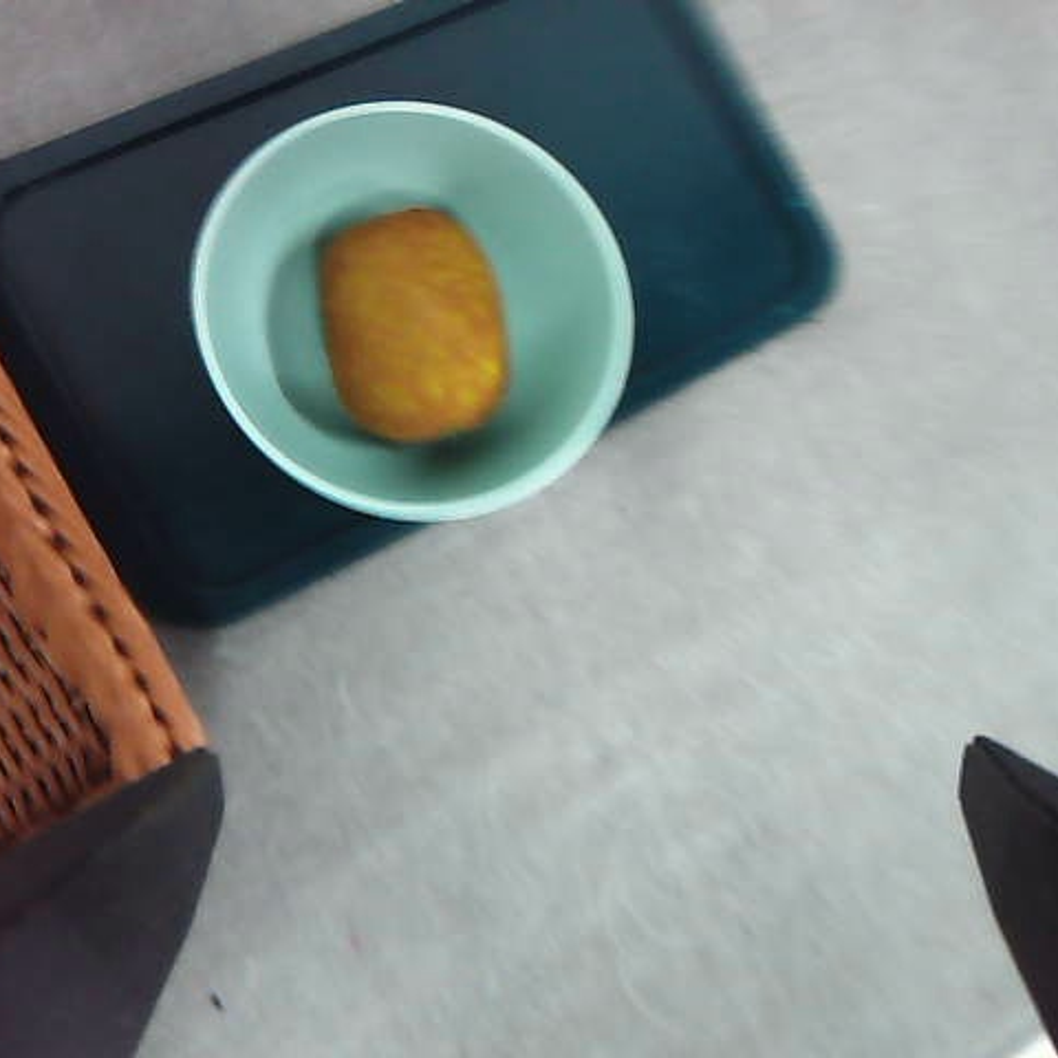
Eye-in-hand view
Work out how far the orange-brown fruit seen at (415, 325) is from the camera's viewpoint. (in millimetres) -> I'd estimate 299 mm.
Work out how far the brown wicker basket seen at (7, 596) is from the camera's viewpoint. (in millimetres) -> I'd estimate 299 mm.
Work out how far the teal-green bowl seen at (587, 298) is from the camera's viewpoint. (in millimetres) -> I'd estimate 312 mm.
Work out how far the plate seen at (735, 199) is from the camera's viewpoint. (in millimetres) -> I'd estimate 373 mm.
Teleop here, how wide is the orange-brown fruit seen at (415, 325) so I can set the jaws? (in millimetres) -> 54 mm wide.
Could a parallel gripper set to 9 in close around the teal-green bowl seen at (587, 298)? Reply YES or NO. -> YES
